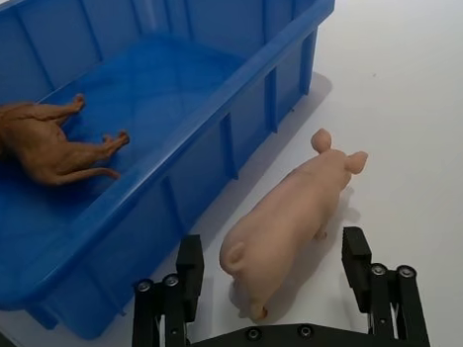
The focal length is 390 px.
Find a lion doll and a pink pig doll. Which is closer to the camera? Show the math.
Lion doll: pixel (37, 140), depth ≈ 21.3 cm
Pink pig doll: pixel (289, 212), depth ≈ 16.9 cm
Depths: 16.9 < 21.3
Closer to the camera: pink pig doll
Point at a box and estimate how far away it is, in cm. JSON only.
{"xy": [233, 140], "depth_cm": 21.7}
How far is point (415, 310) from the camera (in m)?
0.134
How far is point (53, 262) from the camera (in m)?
0.123
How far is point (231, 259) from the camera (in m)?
0.157
